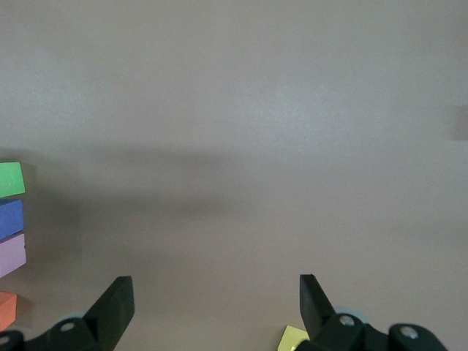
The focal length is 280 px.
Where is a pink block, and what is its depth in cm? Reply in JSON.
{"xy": [12, 245], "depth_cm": 51.8}
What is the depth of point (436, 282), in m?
0.54
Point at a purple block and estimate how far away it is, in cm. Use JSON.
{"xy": [12, 222], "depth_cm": 51.8}
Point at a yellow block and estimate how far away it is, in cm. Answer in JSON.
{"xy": [293, 336], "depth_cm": 54.7}
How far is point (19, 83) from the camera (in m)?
0.50
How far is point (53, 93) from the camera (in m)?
0.50
